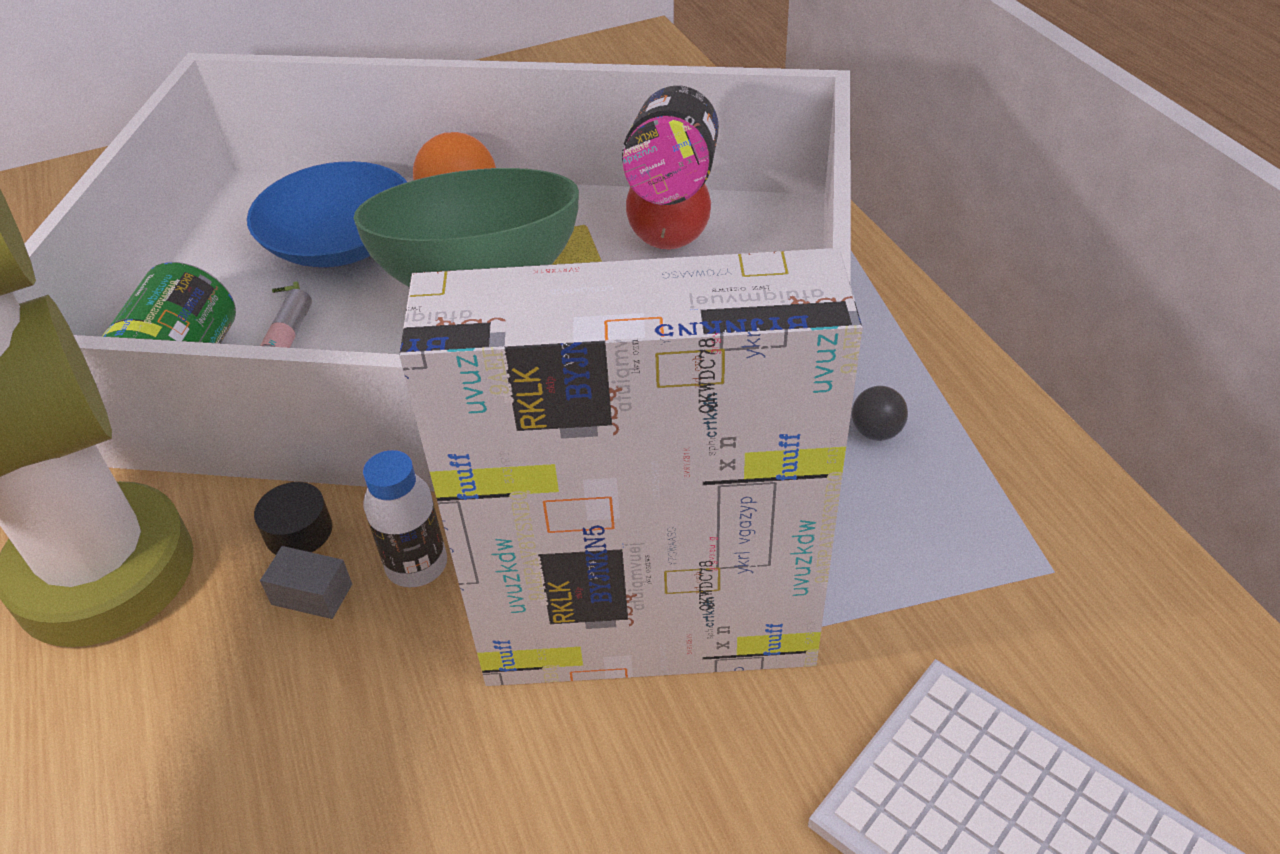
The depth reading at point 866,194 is 1.35 meters.
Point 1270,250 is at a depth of 0.82 meters.
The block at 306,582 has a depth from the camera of 0.70 meters.
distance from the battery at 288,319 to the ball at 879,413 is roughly 0.47 meters
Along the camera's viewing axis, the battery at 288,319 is 0.89 meters out.
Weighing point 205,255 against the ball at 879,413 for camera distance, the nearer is the ball at 879,413.
